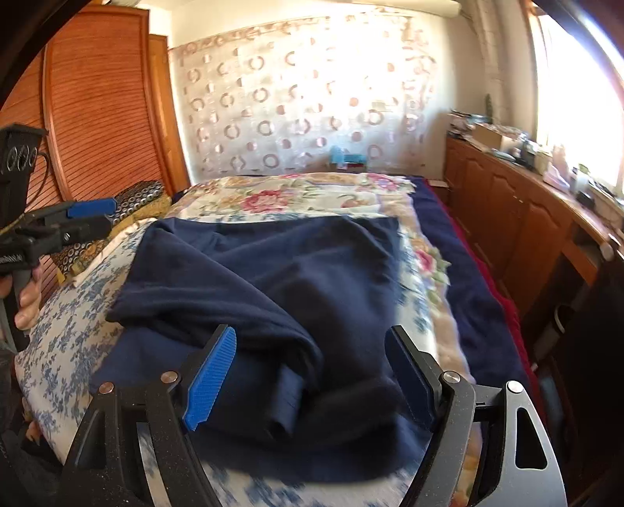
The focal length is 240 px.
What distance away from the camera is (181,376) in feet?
0.233

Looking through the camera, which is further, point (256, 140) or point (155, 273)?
point (256, 140)

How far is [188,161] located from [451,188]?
237.9 centimetres

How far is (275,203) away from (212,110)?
140.4 centimetres

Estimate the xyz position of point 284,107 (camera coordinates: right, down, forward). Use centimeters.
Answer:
(-20.7, -130.5, 164.7)

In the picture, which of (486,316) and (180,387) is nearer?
(180,387)

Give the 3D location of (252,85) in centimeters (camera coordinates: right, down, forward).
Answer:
(-47.4, -150.4, 153.2)

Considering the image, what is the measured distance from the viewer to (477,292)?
0.574 metres

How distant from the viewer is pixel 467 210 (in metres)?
1.443

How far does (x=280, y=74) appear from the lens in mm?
1466

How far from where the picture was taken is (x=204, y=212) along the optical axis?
3.653 ft

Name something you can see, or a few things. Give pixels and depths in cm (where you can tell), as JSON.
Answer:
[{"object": "wooden wardrobe", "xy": [98, 109]}, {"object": "rose-patterned quilt", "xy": [296, 195], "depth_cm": 117.1}, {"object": "brown patterned pillow", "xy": [144, 195], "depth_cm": 42.4}, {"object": "bed", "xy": [66, 343]}]

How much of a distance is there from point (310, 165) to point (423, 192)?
1.104 metres

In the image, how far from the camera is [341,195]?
3.712ft

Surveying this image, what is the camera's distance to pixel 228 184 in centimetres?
135.0

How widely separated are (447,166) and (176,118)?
2.441m

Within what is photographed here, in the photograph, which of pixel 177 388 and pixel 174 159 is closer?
pixel 177 388

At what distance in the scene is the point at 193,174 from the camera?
2.079 meters
